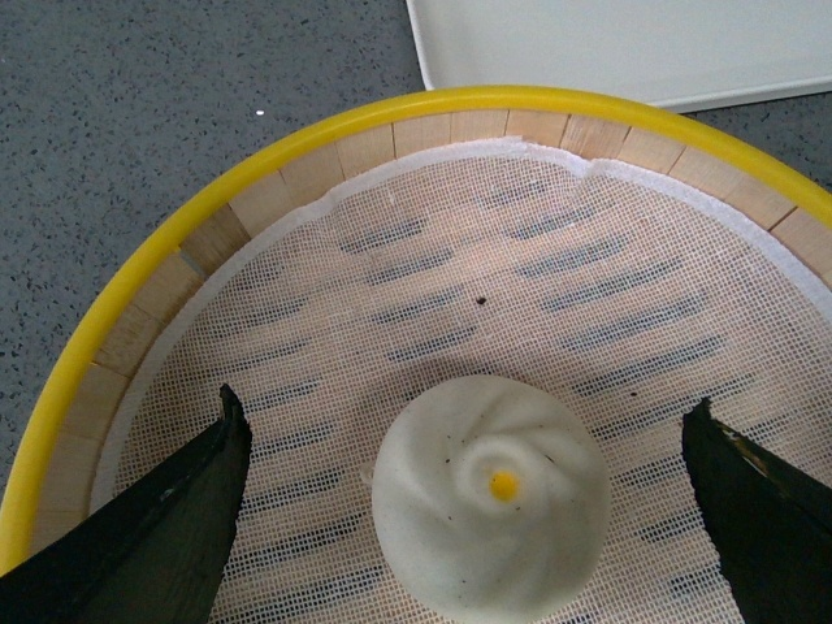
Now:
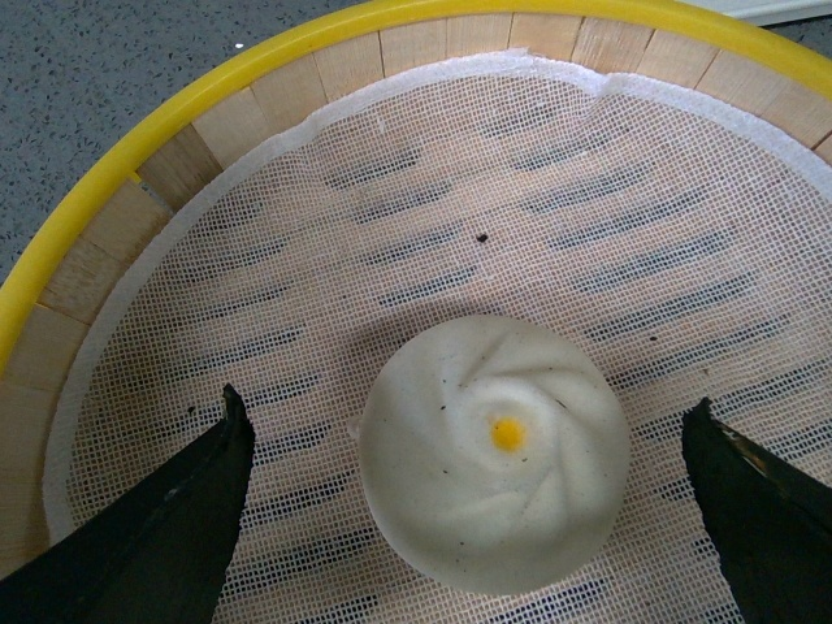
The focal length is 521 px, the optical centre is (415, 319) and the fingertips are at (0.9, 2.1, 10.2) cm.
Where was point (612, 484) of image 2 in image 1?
[595, 529]
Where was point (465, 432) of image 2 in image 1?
[467, 483]
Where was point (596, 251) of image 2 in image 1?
[582, 313]
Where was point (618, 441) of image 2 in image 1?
[599, 490]
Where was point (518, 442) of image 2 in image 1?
[512, 493]
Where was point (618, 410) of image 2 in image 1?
[600, 461]
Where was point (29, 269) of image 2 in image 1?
[87, 333]
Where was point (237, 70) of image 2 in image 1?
[269, 159]
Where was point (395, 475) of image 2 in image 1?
[406, 520]
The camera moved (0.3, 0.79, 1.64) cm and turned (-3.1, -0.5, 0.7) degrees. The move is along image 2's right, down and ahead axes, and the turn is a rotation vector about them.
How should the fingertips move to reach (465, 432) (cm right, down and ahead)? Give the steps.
Match in image 1: (467, 483)
Lens distortion: small
Without the rotation = (467, 483) rotated by (3.1, 0.5, -0.7) degrees = (473, 452)
Disparity in y = 452 − 432 = 20 px
Pixels from centre = 452 − 319 = 133 px
Depth = (focal length × move down − pixels from centre × move ahead) ÷ disparity = (521 × 0.79 − 133 × 1.64) ÷ 20 = (411.59 − 218.12) ÷ 20 = 193.47 ÷ 20 = 9.7 cm
Right of the camera = (x − centre x) × depth ÷ focal length = (465 − 415) × 9.7 ÷ 521 = 0.9 cm
Down from the camera = (y − centre y) × depth ÷ focal length = (432 − 319) × 9.7 ÷ 521 = 2.1 cm
From the fingertips = (right, down, depth) − fingertips = (0.9, 2.1, 9.7) − (0.9, 2.1, 10.2) = (0.0, 0.0, -0.5) cm
Between the fingers? yes
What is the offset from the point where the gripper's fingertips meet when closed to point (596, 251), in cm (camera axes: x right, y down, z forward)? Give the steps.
Match in image 1: (582, 313)
Lens distortion: small
Without the rotation = (582, 313) rotated by (3.1, 0.5, -0.7) degrees = (587, 283)
Disparity in y = 283 − 251 = 32 px
Pixels from centre = 283 − 319 = -36 px
Depth = (focal length × move down − pixels from centre × move ahead) ÷ disparity = (521 × 0.79 − (-36) × 1.64) ÷ 32 = (411.59 − (-59.04)) ÷ 32 = 470.63 ÷ 32 = 14.7 cm
Right of the camera = (x − centre x) × depth ÷ focal length = (596 − 415) × 14.7 ÷ 521 = 5.1 cm
Down from the camera = (y − centre y) × depth ÷ focal length = (251 − 319) × 14.7 ÷ 521 = -1.9 cm
From the fingertips = (right, down, depth) − fingertips = (5.1, -1.9, 14.7) − (0.9, 2.1, 10.2) = (4.2, -4.0, 4.5) cm
Between the fingers? no
